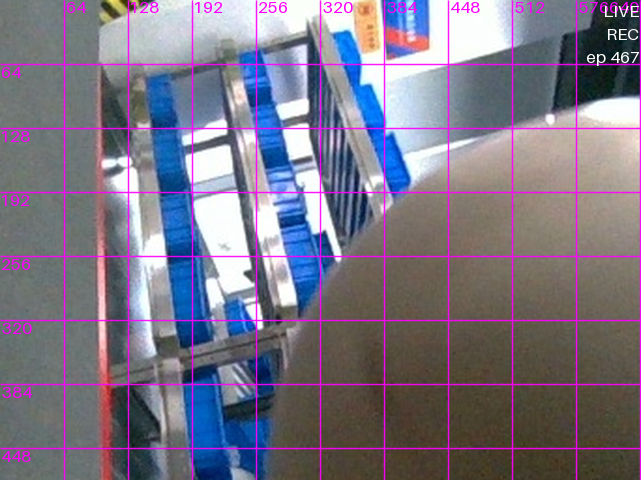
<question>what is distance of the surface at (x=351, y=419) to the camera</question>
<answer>about 6.8 cm</answer>
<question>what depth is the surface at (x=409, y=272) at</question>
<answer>about 7.0 cm</answer>
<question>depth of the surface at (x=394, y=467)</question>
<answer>about 6.4 cm</answer>
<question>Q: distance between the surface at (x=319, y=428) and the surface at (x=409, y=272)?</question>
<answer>about 1.7 cm</answer>
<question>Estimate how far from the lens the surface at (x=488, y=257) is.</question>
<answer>about 6.6 cm</answer>
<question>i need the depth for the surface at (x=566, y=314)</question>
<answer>about 6.1 cm</answer>
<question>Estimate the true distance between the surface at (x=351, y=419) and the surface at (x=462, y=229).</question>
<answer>about 2.0 cm</answer>
